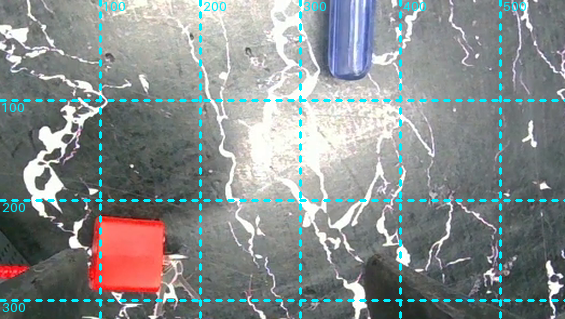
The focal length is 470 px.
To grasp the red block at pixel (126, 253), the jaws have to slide left.
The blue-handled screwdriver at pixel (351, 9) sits 5 inches from the gripper's fingertips.
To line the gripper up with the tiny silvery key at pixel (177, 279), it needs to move 1 inch to the left.
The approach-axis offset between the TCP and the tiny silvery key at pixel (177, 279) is 2 inches.
